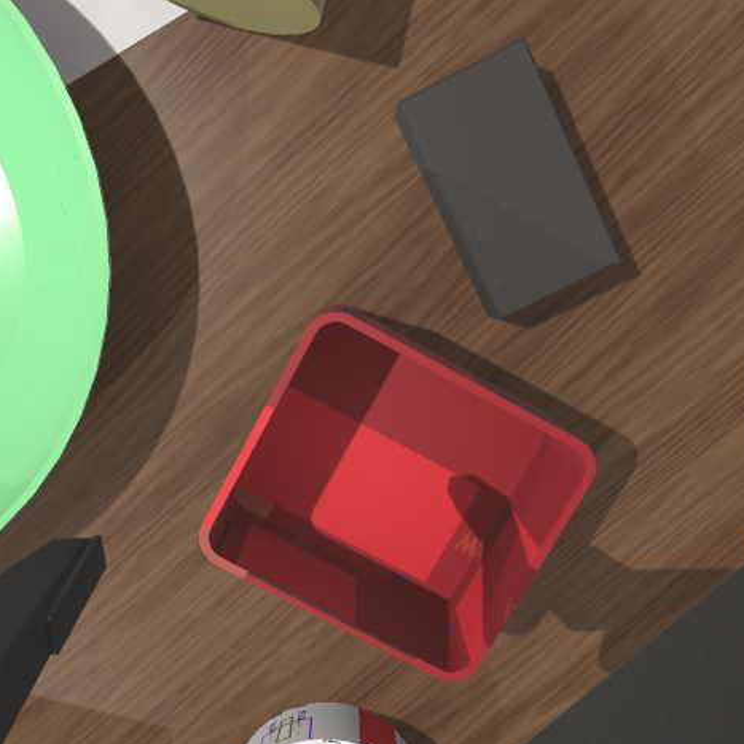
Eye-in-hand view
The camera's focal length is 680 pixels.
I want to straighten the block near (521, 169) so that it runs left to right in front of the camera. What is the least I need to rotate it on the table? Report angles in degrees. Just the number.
64
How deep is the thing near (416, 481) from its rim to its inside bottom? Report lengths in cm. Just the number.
3.8
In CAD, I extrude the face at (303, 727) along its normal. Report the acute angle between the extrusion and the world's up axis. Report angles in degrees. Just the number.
88
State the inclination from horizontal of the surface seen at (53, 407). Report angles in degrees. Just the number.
38
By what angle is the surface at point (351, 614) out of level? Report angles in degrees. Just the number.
89
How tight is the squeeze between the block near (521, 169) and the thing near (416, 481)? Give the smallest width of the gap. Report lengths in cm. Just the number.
1.7
